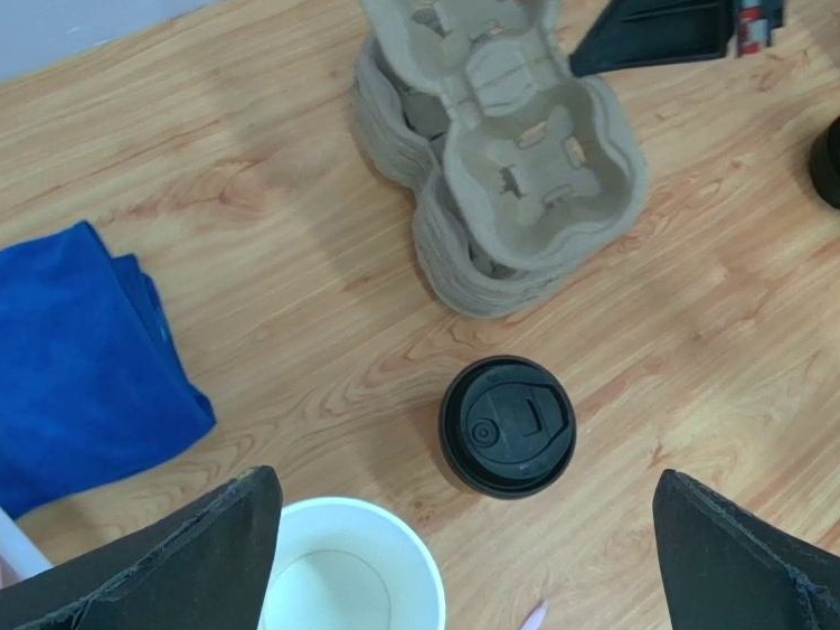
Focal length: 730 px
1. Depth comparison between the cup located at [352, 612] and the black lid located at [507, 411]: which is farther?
The black lid
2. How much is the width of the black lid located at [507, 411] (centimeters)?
8.3 centimeters
